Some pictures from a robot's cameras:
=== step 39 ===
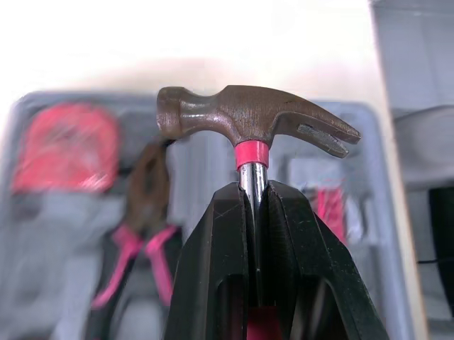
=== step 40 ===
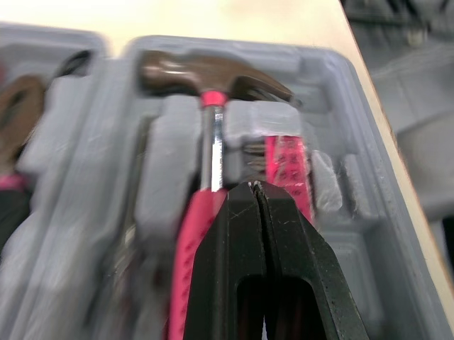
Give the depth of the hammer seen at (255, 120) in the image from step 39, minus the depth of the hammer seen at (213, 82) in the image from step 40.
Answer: -3.6 centimetres
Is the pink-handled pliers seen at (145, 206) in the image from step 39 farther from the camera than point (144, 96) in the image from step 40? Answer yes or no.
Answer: yes
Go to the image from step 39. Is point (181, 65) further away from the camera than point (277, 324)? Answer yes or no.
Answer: yes
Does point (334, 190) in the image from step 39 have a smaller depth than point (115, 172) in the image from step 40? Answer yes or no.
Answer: no
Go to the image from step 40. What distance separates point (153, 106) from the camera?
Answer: ~13.1 centimetres
